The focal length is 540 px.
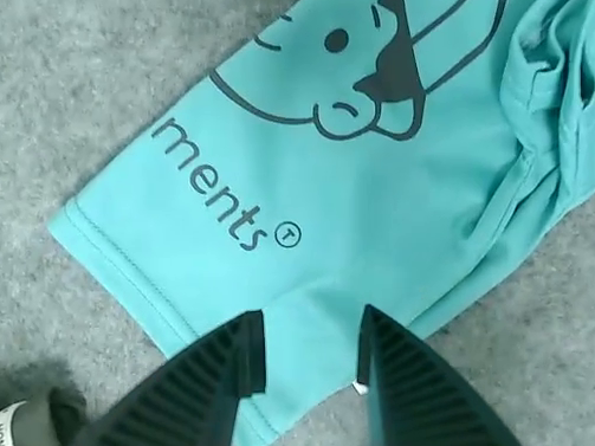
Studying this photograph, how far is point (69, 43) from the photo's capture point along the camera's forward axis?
0.205 metres

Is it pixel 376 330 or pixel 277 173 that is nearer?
pixel 376 330

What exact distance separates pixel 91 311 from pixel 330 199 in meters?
0.120

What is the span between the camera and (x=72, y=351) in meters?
0.248

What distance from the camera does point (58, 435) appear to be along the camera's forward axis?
21.9 centimetres

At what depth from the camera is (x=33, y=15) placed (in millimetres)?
202

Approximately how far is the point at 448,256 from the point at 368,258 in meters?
0.034

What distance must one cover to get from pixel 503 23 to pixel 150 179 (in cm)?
14.7

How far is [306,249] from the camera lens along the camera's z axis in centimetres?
22.9

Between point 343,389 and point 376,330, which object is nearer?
point 376,330

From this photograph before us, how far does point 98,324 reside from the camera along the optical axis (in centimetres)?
24.5

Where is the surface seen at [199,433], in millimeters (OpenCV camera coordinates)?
(-17, 36, 93)

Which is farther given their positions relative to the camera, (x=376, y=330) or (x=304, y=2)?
(x=304, y=2)

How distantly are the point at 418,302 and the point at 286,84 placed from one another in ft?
0.352

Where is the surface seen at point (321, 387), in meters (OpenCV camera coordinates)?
(0.010, 0.073, 0.238)

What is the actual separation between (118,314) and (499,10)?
0.656ft

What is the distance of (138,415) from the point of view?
0.095 m

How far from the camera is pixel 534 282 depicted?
23.4 cm

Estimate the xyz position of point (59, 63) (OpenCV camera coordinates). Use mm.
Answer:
(-91, -61, 207)

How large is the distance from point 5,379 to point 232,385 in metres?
0.187

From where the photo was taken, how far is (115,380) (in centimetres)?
25.3
